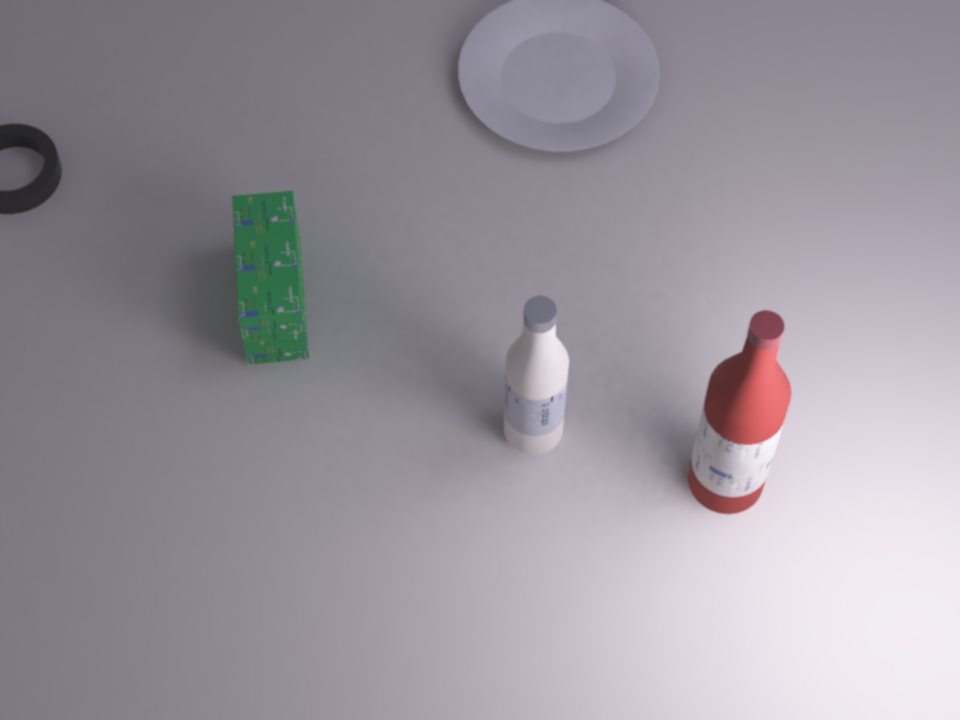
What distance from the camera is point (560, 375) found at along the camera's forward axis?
5.677 feet

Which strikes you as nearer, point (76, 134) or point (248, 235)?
point (248, 235)

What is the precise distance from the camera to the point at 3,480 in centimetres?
183.3

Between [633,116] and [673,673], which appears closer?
[673,673]

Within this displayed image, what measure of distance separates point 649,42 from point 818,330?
0.405 metres

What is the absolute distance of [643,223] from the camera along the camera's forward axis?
1988 mm

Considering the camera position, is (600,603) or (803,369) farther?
(803,369)

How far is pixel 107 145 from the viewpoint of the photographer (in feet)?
6.688

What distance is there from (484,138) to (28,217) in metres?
0.506

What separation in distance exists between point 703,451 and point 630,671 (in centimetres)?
21.9

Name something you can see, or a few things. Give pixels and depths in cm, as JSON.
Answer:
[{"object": "bottle", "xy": [741, 421], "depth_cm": 165.2}]

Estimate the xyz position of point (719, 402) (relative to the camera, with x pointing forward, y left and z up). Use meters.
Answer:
(1.657, -0.216, -0.038)

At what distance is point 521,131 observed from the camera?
80.04 inches

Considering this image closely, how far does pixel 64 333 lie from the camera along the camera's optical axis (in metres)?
1.918

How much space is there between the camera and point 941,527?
180.9 centimetres

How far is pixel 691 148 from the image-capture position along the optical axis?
2038 mm

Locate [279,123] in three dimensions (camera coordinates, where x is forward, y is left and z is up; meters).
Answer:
(2.054, 0.225, 0.265)

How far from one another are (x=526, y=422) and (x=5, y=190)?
653mm
